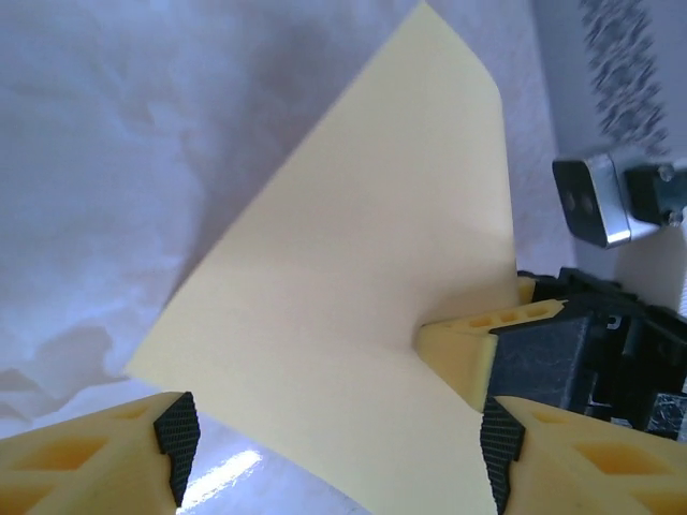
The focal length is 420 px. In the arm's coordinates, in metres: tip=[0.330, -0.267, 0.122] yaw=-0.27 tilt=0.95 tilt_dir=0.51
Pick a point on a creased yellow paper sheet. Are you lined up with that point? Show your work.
Creased yellow paper sheet: pixel (378, 235)
Spot straight below the gripper: (144, 372)
Offset right in the picture ≈ 0.080 m
Offset up in the picture ≈ 0.062 m
Picture right, in the arm's axes = (cos(yaw), sin(yaw)) = (cos(-0.27), sin(-0.27)) = (0.964, -0.267)
Picture up, in the arm's axes = (-sin(yaw), cos(yaw)) = (0.267, 0.964)
Move = offset right * picture right + offset up * picture up = 0.080 * (0.964, -0.267) + 0.062 * (0.267, 0.964) = (0.094, 0.038) m
Goal = tip + move = (0.330, -0.267) + (0.094, 0.038) = (0.424, -0.229) m
Distance to move = sqrt(0.094^2 + 0.038^2) = 0.101 m
Lined up (within 0.02 m)? 0.101 >= 0.02, so no
